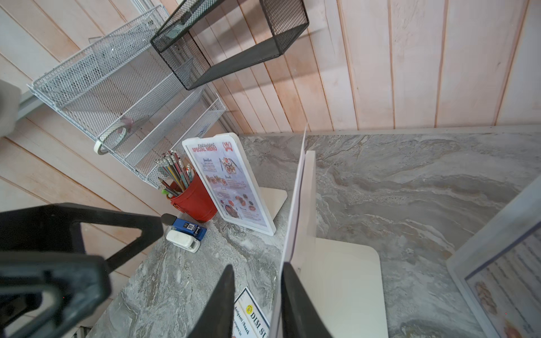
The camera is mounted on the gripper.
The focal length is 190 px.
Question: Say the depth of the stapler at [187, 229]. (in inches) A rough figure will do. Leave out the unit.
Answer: 20

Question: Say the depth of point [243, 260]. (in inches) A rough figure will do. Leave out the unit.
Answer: 16

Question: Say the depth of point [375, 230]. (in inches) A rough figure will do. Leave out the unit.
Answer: 12

